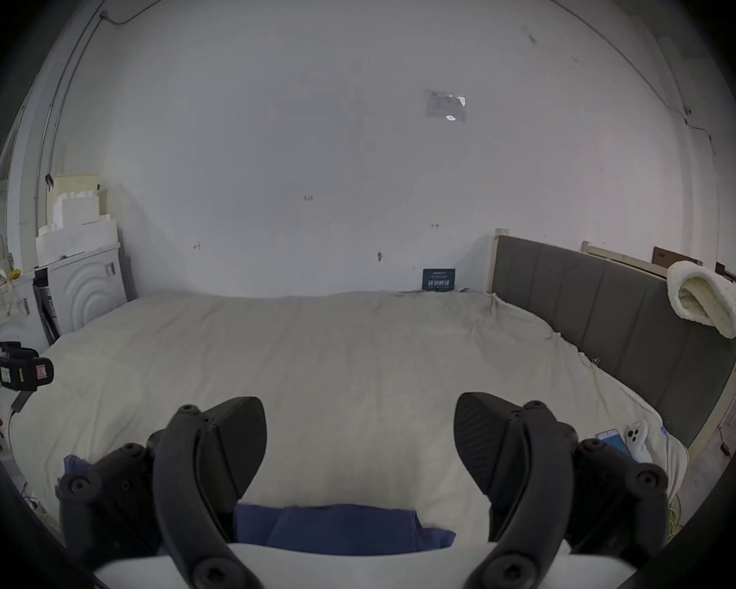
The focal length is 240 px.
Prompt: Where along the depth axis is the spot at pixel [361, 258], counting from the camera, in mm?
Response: 1152 mm

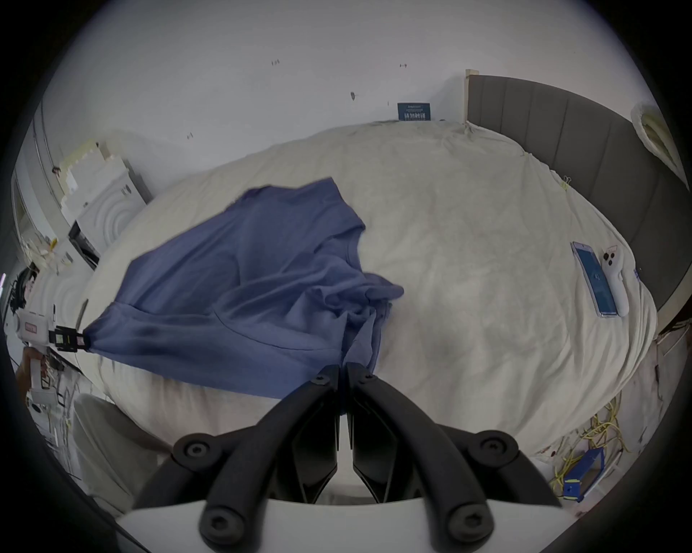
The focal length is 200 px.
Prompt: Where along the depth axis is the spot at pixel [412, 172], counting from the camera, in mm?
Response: 409 mm

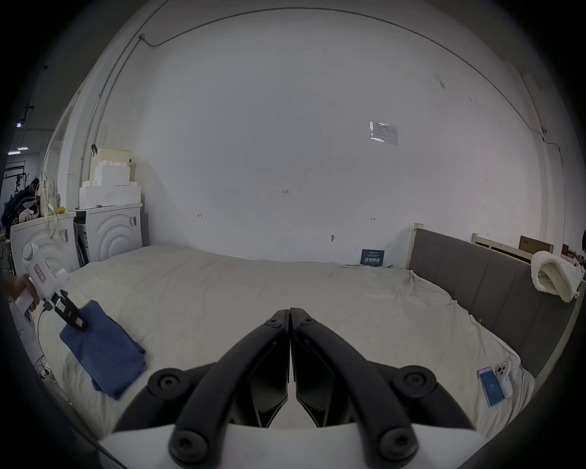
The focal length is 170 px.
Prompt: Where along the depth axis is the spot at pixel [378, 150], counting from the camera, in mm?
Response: 1026 mm

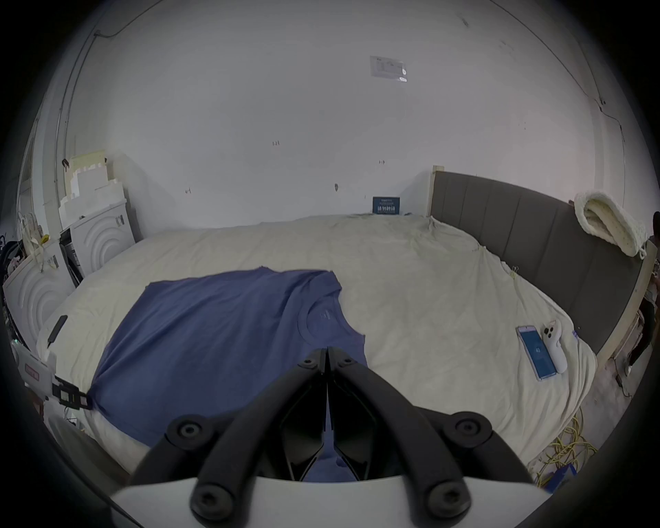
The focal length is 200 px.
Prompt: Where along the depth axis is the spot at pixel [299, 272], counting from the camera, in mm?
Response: 514 mm

